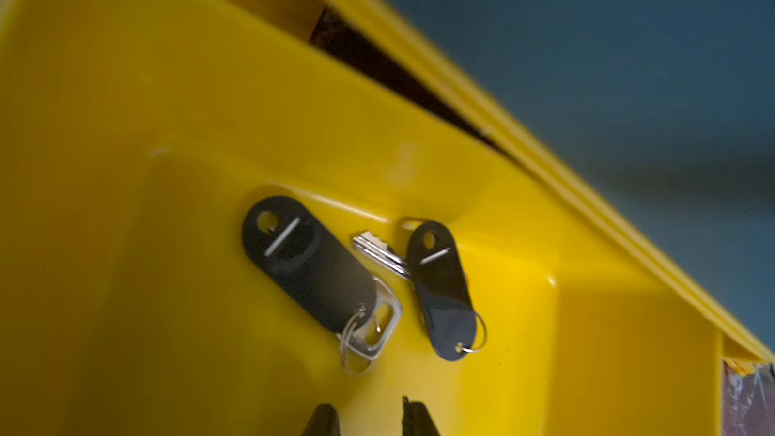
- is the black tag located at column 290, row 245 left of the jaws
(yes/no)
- Yes
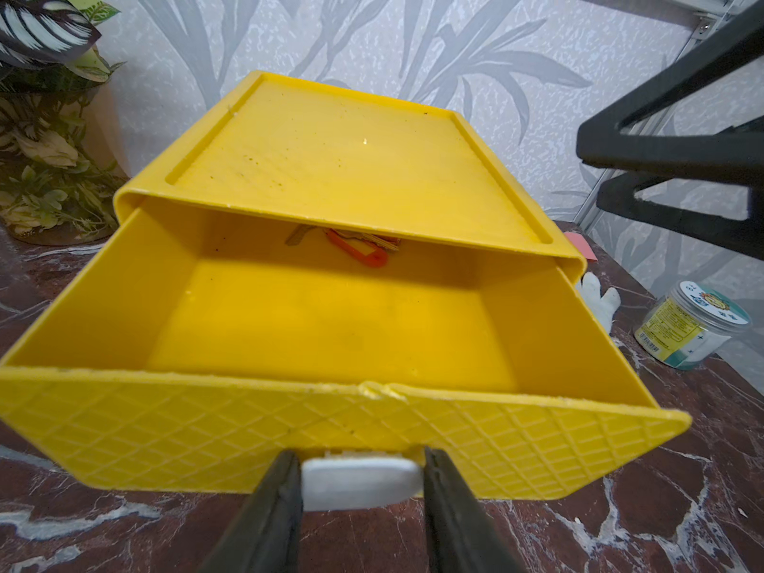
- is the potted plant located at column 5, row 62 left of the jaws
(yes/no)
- Yes
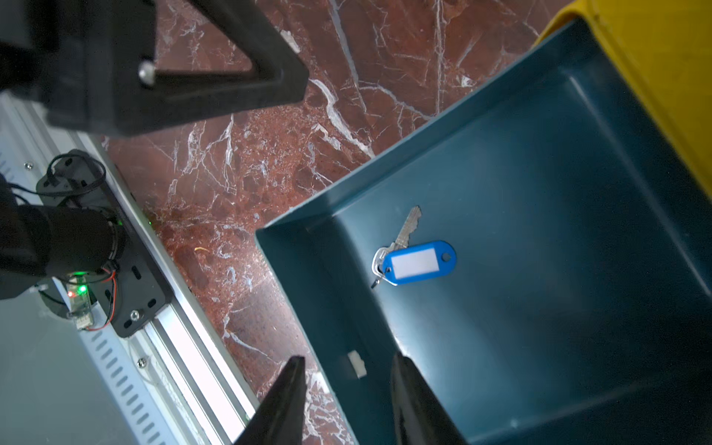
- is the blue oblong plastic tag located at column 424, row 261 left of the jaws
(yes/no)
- No
